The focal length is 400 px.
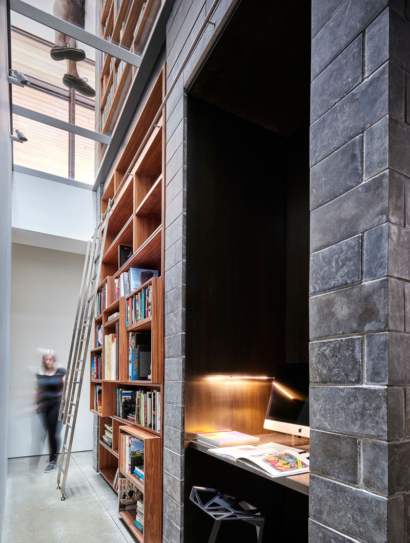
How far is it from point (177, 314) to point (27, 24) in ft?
7.88

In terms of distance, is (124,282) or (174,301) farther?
(124,282)

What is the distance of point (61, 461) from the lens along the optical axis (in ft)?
12.4

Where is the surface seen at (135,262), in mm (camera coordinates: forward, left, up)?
(3092, 532, 67)

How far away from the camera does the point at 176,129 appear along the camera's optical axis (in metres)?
2.16

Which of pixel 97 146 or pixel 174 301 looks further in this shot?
pixel 97 146

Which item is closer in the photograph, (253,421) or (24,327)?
(253,421)

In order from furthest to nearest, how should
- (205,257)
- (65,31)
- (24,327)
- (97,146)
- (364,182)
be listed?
(24,327) → (97,146) → (65,31) → (205,257) → (364,182)

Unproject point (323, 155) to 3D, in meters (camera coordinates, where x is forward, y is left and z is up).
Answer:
(1.06, -0.31, 0.31)

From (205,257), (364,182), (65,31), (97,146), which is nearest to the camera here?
(364,182)

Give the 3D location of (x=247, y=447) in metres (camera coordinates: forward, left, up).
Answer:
(1.63, -0.17, -0.71)

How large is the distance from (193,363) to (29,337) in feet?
12.6

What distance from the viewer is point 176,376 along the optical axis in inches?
77.9

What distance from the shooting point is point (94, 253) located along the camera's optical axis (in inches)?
164

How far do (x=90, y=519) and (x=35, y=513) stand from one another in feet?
1.54

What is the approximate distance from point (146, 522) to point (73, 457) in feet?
10.6

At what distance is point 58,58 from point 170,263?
2150mm

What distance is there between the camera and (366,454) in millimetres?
850

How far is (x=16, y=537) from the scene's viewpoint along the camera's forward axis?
2574 millimetres

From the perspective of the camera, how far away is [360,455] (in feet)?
2.84

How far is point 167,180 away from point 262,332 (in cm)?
99

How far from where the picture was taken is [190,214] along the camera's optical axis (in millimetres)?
2020

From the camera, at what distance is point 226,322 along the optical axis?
203cm
